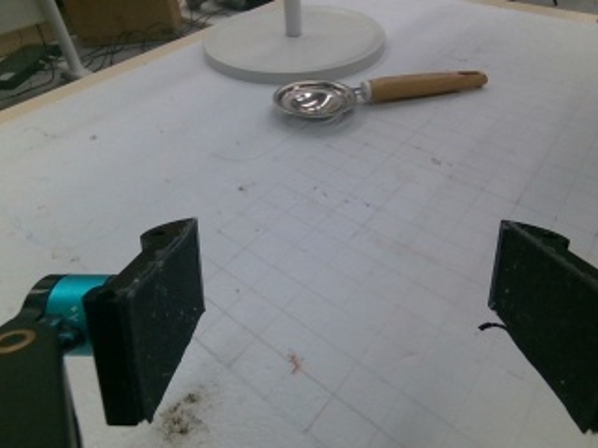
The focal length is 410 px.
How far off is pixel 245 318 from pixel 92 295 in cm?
14.8

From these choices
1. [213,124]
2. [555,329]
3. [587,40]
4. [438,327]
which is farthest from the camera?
[587,40]

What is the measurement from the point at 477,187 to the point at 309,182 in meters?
0.117

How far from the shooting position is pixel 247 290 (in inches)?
8.82

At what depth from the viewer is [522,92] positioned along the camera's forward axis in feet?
1.222

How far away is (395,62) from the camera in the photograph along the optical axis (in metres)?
0.426

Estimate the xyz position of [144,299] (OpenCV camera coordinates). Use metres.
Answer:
(-0.027, 0.013, 0.071)

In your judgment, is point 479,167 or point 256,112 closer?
point 479,167

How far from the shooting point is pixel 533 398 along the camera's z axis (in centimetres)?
17.6

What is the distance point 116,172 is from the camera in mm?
306

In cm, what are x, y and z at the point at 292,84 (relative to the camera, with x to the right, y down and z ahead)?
(-0.6, -12.6, 36.6)

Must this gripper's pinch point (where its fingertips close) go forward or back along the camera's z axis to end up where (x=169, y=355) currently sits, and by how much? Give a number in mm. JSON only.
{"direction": "back", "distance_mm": 33}

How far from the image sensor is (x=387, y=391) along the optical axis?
0.181 m

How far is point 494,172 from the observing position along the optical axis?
0.950ft

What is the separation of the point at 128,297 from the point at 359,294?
166 mm

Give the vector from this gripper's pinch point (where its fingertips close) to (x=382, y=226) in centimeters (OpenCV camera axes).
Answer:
(4.0, -0.4, 14.2)

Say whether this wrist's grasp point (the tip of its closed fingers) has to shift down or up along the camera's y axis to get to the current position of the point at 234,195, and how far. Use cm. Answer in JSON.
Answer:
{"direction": "up", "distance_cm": 2.6}

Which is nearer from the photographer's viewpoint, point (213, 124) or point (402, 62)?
point (213, 124)

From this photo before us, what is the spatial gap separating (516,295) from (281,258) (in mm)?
159

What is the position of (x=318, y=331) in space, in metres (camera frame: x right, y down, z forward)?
(0.010, 0.054, 0.204)

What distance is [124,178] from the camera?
300 millimetres

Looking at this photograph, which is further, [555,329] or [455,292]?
[455,292]

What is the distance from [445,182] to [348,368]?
0.158 meters

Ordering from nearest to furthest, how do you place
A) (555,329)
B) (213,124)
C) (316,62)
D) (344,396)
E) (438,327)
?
1. (555,329)
2. (344,396)
3. (438,327)
4. (213,124)
5. (316,62)

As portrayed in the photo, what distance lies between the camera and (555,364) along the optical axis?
78 millimetres

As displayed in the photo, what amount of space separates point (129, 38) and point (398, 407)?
2315 millimetres

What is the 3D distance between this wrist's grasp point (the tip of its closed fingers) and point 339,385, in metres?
0.099
